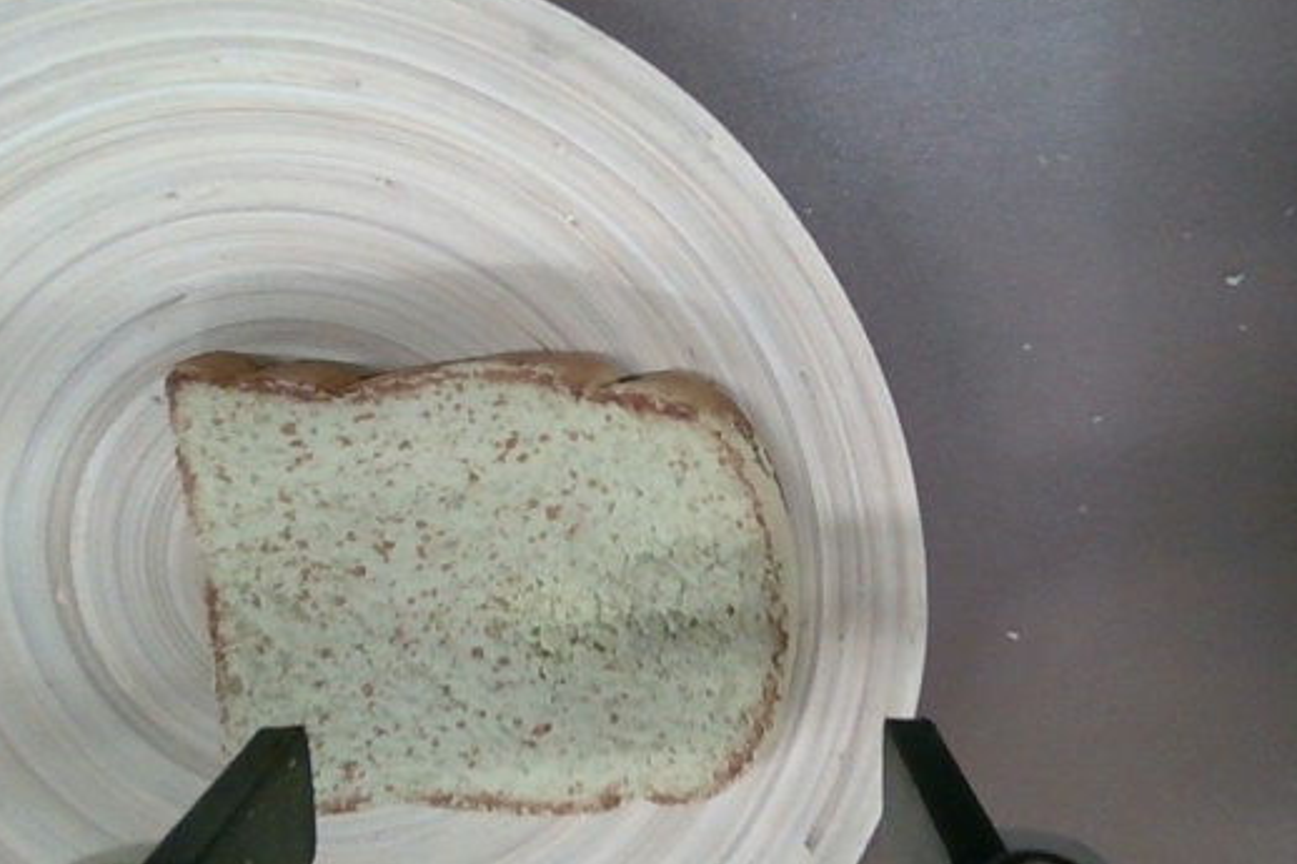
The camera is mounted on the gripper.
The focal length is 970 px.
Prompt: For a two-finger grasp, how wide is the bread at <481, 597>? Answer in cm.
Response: 14.2 centimetres

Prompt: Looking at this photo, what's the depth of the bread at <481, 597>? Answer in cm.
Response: 23.0 centimetres

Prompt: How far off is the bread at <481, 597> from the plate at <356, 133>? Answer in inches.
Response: 4.3 inches

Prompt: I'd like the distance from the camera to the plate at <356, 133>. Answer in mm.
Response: 212 millimetres

